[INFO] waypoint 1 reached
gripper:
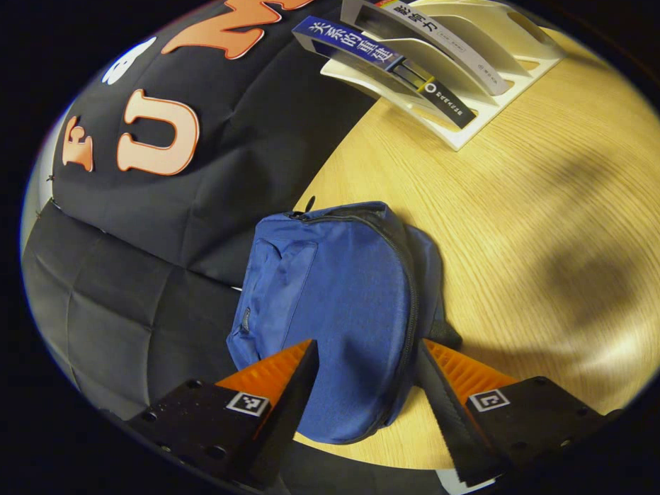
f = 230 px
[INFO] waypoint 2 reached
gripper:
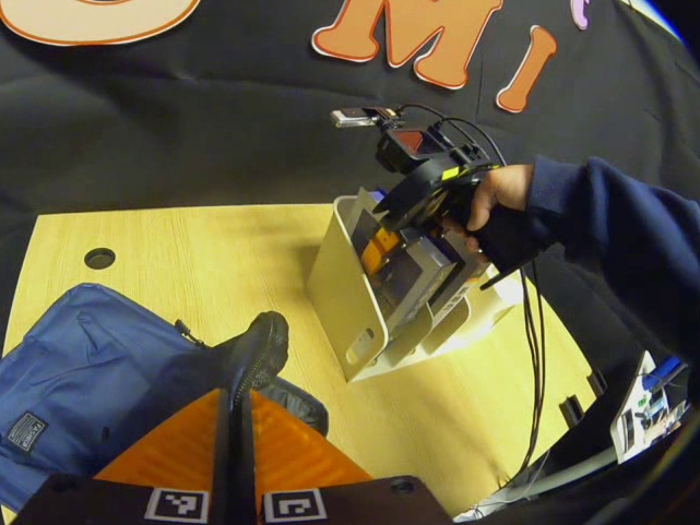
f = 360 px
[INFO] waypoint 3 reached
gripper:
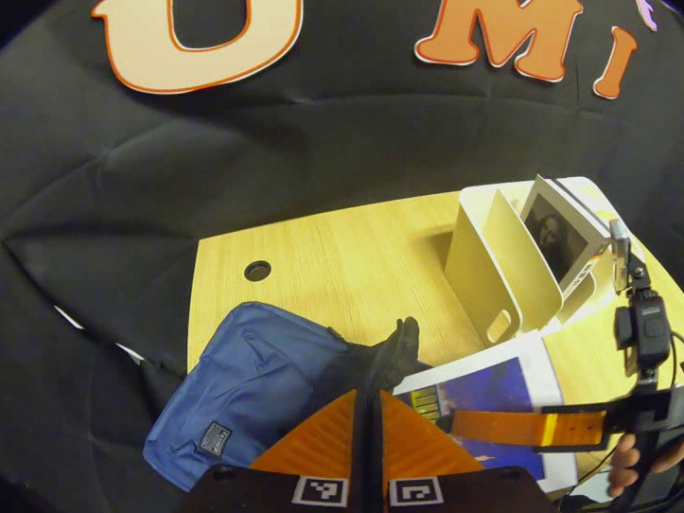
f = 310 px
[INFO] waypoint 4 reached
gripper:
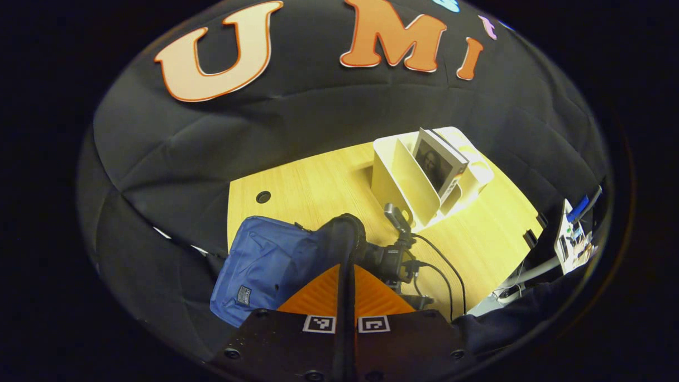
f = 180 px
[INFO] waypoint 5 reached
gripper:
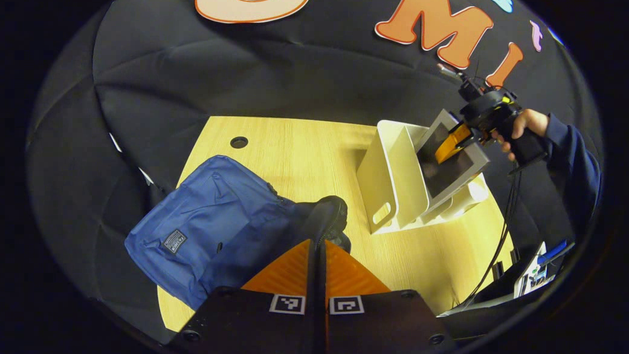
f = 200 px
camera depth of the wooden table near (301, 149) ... 589 millimeters
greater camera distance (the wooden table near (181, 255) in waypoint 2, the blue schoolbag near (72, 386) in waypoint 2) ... The wooden table
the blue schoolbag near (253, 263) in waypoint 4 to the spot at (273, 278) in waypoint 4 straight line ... 58 millimeters
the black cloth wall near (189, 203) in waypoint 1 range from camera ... 647 millimeters
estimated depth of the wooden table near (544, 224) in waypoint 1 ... 109 millimeters
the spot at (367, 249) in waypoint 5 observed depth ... 416 millimeters
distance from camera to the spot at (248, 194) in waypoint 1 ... 704 millimeters
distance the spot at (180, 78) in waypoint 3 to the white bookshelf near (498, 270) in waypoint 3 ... 554 millimeters
